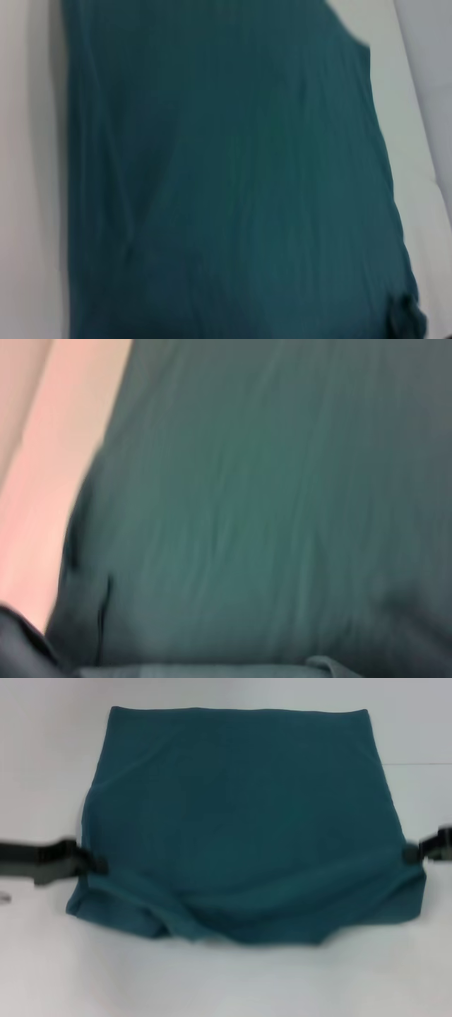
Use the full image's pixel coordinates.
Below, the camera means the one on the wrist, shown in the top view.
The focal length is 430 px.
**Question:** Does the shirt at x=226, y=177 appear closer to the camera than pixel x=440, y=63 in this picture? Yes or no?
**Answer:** yes

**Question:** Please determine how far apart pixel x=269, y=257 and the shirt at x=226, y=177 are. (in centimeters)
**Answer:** 7.3 centimeters

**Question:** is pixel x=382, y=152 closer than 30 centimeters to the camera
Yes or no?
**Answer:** no

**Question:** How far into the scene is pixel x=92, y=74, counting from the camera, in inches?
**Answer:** 10.1 inches

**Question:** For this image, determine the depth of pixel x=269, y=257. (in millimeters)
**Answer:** 339 millimeters

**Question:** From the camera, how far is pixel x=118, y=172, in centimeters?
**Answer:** 24.9 centimeters

